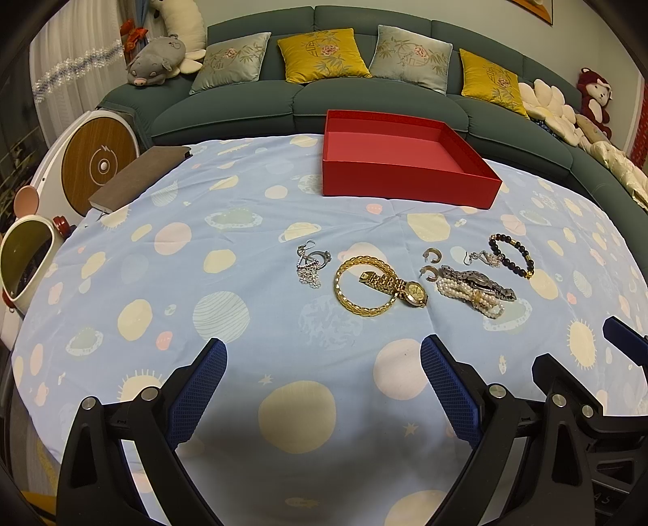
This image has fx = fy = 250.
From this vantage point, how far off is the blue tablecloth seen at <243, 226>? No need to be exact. 27cm
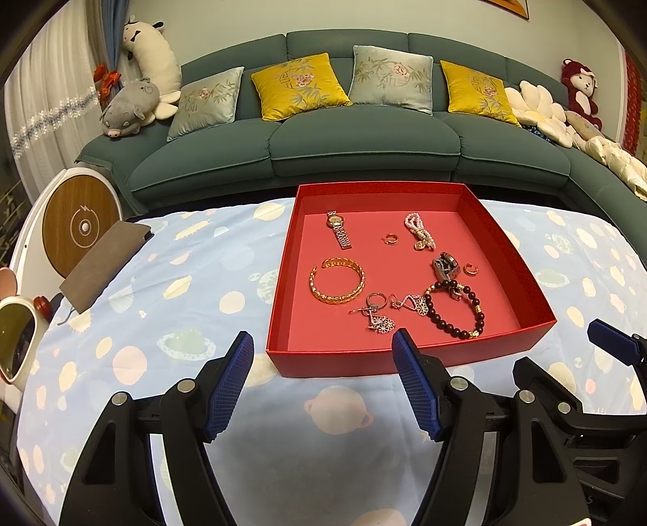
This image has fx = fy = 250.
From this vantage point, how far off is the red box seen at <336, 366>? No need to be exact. 17cm
